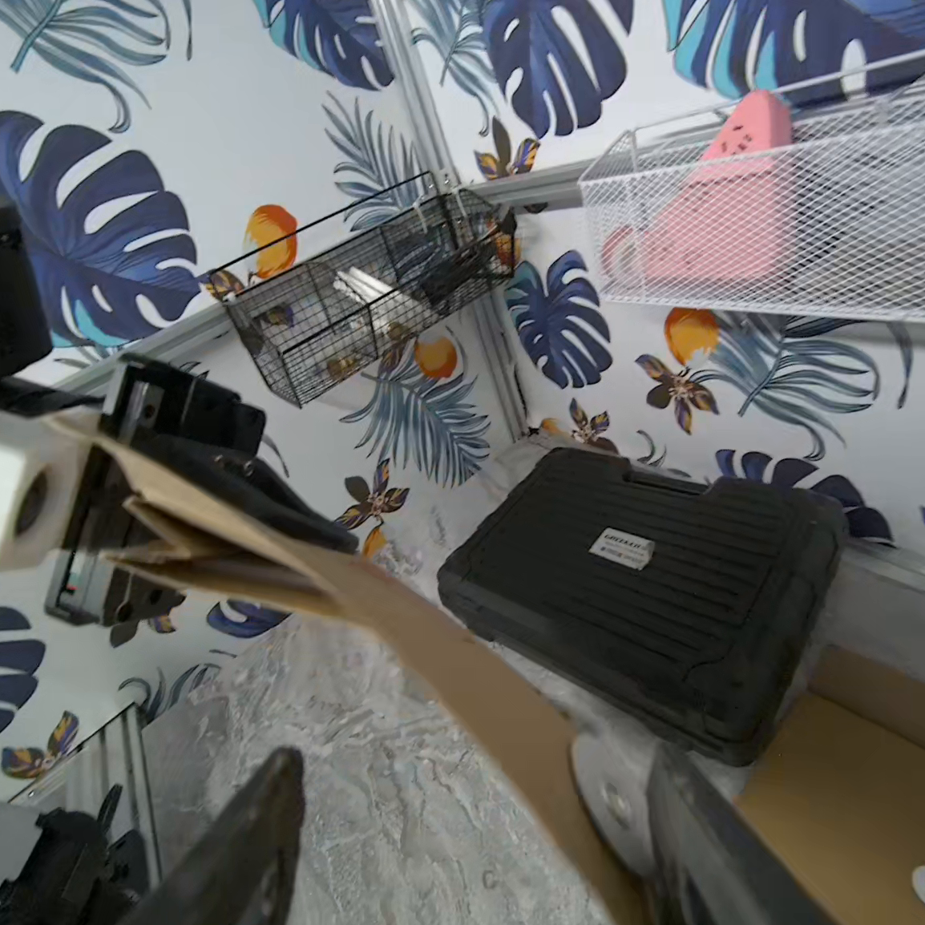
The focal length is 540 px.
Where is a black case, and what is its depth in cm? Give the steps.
Position in the image: (646, 599)
Opposite edges: (490, 514), (810, 647)
Apparent size = sqrt((810 - 490)^2 + (647 - 514)^2) = 347 px
Real size ≈ 36.7 cm
Depth = focal length * real size / apparent size = 540 * 36.7 / 347 = 57.1 cm
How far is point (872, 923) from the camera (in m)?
0.354
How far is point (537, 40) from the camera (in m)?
0.580
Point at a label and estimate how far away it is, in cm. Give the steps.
Position in the image: (624, 545)
Opposite edges: (597, 538), (651, 558)
Apparent size = sqrt((651 - 597)^2 + (558 - 538)^2) = 58 px
Real size ≈ 6.1 cm
Depth = focal length * real size / apparent size = 540 * 6.1 / 58 = 56.8 cm
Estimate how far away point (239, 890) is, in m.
0.072
